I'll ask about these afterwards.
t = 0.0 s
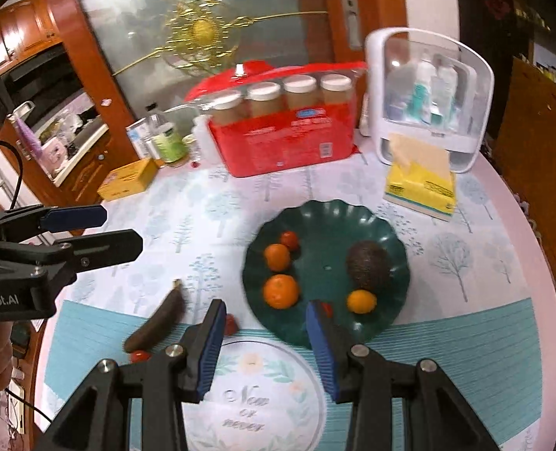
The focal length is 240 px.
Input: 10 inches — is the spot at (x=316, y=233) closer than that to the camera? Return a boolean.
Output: False
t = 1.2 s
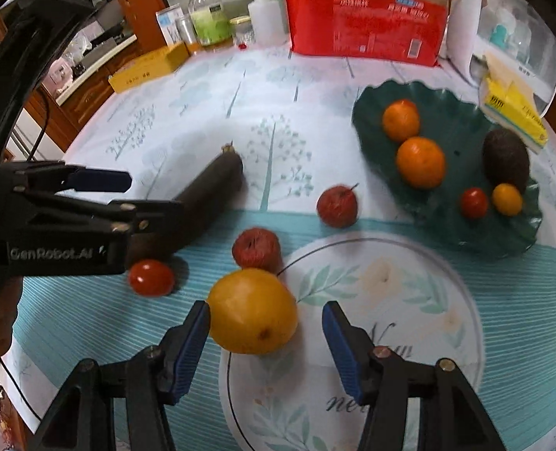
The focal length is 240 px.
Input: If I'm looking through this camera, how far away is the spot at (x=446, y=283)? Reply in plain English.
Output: I'd say 5.7 inches.
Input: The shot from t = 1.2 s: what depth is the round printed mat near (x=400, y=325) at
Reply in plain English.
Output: Around 5.4 inches.
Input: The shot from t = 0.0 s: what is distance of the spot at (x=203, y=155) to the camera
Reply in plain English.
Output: About 22.0 inches.
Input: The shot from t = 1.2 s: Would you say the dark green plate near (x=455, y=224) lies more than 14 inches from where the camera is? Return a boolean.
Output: False
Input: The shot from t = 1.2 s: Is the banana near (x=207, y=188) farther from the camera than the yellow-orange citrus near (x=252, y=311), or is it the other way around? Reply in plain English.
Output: That would be the banana.
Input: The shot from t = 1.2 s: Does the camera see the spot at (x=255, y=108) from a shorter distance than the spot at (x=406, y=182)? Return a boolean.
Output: False
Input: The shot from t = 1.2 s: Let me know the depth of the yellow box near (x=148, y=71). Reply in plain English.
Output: Roughly 14.7 inches from the viewpoint.
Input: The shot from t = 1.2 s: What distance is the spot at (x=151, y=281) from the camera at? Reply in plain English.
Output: I'd estimate 5.8 inches.
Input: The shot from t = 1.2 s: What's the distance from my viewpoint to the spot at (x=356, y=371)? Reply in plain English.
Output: Looks like 2.6 inches.
